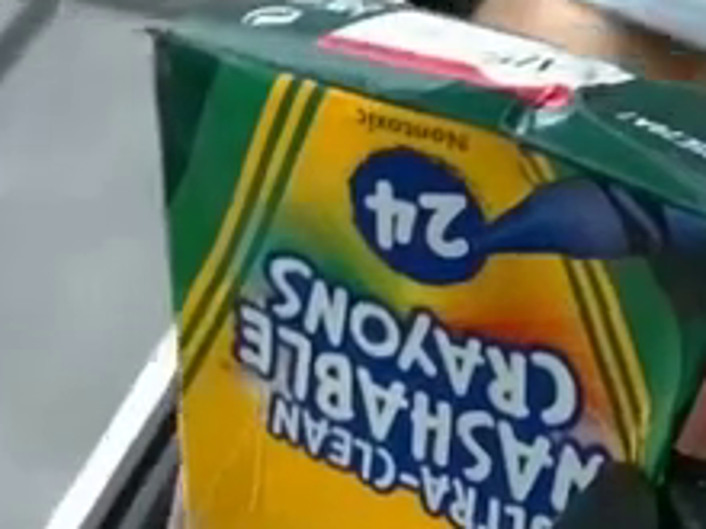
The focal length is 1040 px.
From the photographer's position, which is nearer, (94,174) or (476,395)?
(476,395)

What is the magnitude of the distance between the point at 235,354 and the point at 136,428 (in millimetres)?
223

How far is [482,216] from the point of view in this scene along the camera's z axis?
4.14 inches

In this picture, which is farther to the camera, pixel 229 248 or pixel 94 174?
pixel 94 174

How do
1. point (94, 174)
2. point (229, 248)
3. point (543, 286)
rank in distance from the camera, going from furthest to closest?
point (94, 174) > point (229, 248) > point (543, 286)

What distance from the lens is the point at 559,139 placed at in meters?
0.10

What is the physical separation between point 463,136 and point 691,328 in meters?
0.03

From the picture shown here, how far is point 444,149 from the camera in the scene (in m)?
0.11

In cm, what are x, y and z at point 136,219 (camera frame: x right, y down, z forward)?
(-32.0, -6.6, 170.9)

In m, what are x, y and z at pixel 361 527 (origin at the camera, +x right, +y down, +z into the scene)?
(0.001, 0.032, 0.126)

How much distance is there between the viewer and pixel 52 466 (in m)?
1.49

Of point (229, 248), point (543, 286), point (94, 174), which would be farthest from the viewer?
point (94, 174)

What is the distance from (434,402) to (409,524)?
17 mm

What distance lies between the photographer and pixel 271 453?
13.2 cm

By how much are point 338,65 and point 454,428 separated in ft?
0.14

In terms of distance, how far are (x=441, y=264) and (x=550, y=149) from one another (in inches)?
0.71

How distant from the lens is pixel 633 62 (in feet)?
1.28

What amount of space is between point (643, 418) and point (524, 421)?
0.01 m

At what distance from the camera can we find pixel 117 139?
1824 millimetres

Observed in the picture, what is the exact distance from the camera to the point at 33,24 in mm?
2067

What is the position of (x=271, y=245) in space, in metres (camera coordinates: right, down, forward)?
(-0.009, -0.002, 0.123)

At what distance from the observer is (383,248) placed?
11.4cm
